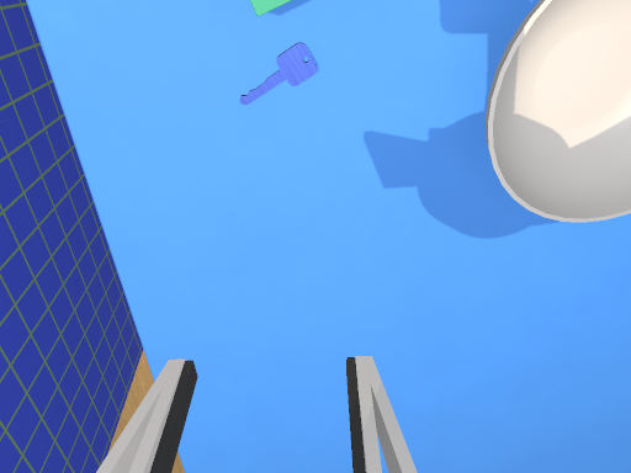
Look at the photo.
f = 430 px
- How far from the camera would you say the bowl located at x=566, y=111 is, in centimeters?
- 30.3 centimeters.
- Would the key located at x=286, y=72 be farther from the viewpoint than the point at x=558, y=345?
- No.
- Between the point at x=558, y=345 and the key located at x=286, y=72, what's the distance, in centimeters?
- 38.0 centimeters.
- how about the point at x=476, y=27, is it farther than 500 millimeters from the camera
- No.
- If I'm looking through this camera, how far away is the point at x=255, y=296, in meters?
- 0.377 meters.
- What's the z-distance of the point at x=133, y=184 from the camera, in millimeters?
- 313 millimeters.
